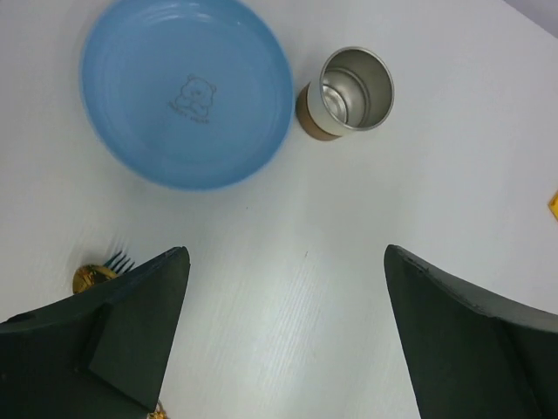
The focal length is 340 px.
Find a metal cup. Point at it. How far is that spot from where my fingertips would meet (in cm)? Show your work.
Where the fingertips would meet: pixel (285, 254), depth ~ 14.9 cm
Metal cup: pixel (350, 99), depth ~ 37.7 cm
Ahead = object depth - fingertip depth = 37.7 - 14.9 = 22.8 cm
Right of the fingertips ~ 7.3 cm
Down from the fingertips ~ -14.1 cm
Straight-line distance = sqrt(ahead**2 + right**2 + down**2) = sqrt(22.8**2 + 7.3**2 + (-14.1)**2) = 27.8 cm
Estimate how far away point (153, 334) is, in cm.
11.0
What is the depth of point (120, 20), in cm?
31.2
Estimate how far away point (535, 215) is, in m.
0.50
